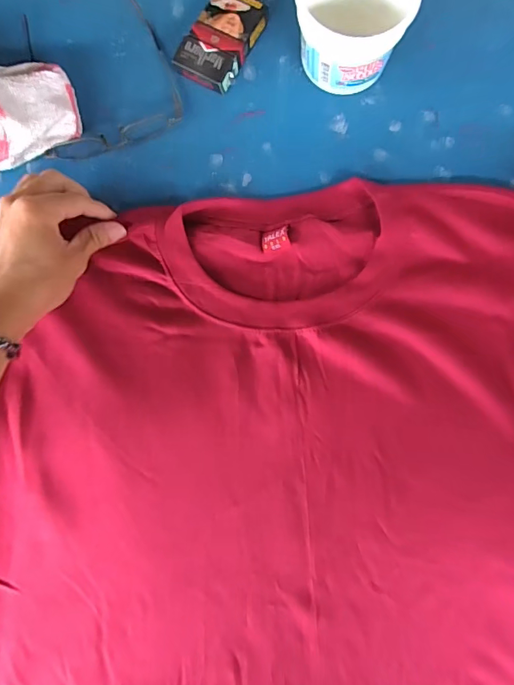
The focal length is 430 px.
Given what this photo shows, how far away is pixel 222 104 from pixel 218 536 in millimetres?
375

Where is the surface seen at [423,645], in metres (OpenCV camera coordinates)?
(0.125, 0.227, 0.333)

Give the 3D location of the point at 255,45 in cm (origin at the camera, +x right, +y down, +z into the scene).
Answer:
(-0.2, -28.2, 38.5)

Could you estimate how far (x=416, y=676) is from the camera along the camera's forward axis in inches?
13.08

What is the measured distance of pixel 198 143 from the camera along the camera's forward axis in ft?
1.250

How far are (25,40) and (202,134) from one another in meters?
0.190

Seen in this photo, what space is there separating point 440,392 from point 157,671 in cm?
30.6

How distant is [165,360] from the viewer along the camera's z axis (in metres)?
0.362

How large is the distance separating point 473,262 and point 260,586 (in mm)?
314

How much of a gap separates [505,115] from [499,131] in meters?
0.017

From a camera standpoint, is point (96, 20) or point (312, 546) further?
point (96, 20)

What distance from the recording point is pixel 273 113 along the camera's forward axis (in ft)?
1.246

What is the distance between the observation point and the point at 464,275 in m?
0.353

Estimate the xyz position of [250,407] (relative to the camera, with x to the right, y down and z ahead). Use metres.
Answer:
(-0.005, 0.053, 0.357)

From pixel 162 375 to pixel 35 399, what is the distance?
0.106 m

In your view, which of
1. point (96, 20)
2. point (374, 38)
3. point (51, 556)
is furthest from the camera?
point (96, 20)

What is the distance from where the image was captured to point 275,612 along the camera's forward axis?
341mm

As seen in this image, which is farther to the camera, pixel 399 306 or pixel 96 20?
pixel 96 20

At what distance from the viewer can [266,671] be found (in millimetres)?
337

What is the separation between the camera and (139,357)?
36.3 cm

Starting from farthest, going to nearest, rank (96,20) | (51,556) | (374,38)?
(96,20)
(51,556)
(374,38)

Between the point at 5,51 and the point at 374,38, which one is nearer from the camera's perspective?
the point at 374,38

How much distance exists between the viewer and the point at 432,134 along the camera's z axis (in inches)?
14.66
